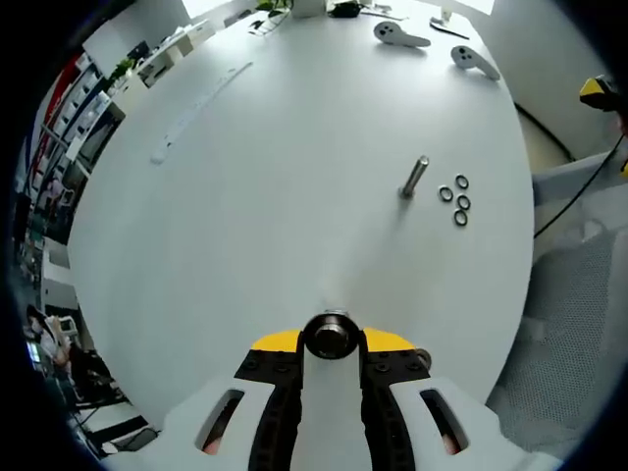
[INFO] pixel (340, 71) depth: 27 cm
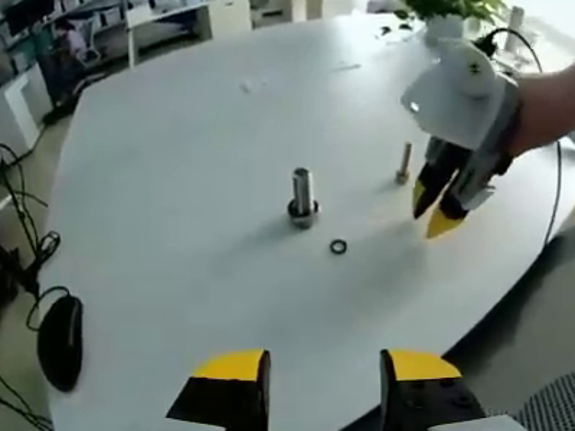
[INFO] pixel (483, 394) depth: 20 cm
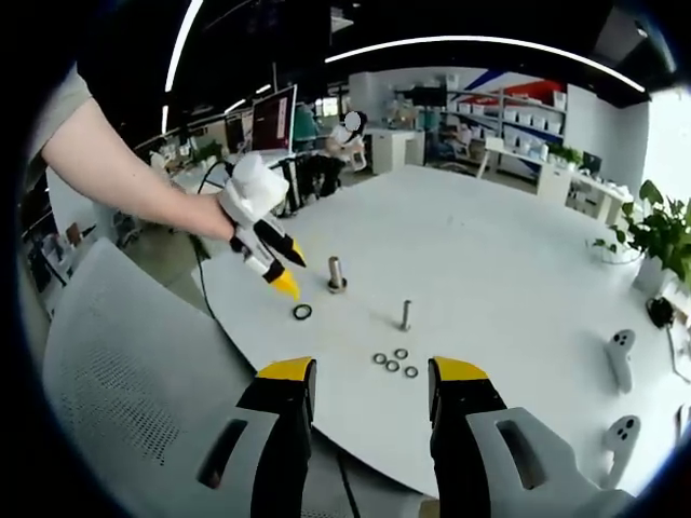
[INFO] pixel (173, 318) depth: 26 cm
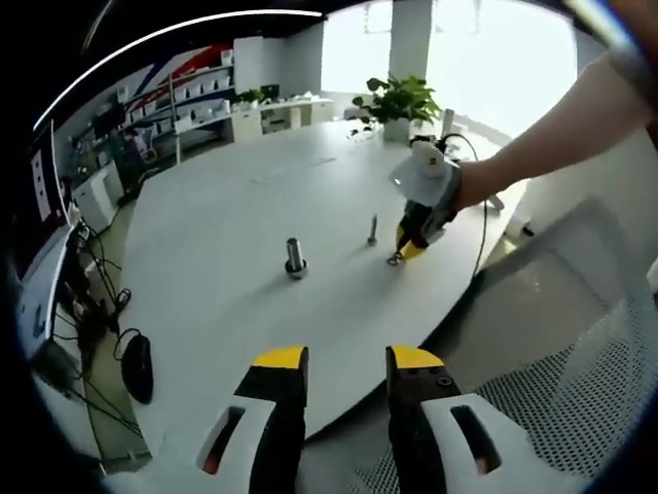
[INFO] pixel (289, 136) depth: 97 cm
